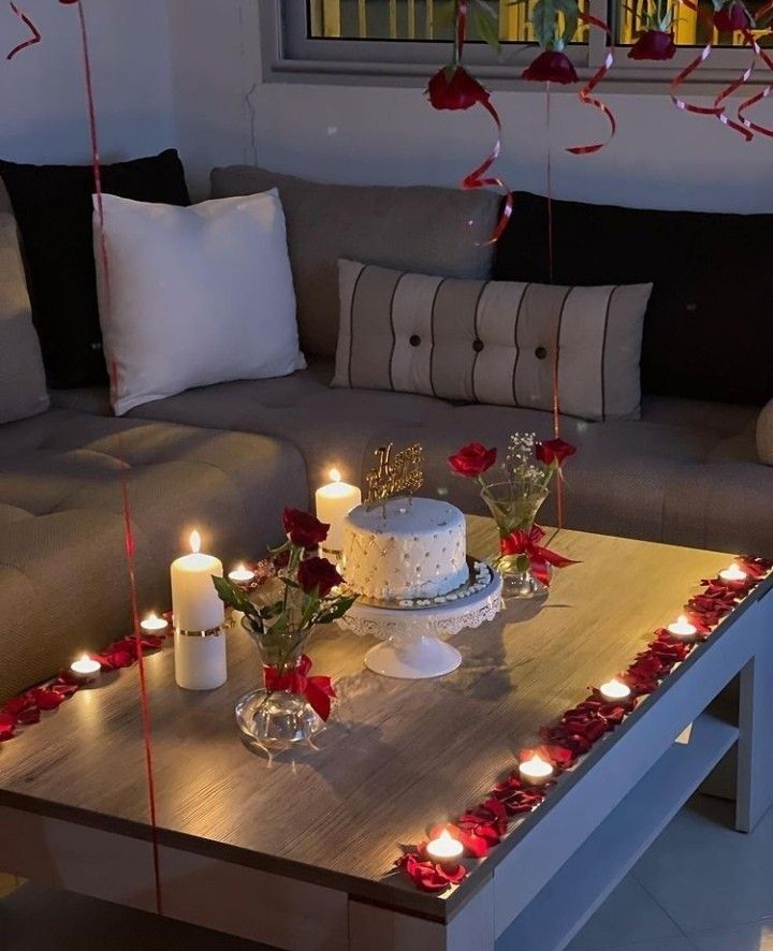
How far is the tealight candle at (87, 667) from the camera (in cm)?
193.7
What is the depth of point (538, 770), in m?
1.665
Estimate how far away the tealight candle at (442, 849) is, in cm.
149.9
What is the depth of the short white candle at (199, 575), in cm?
187.1
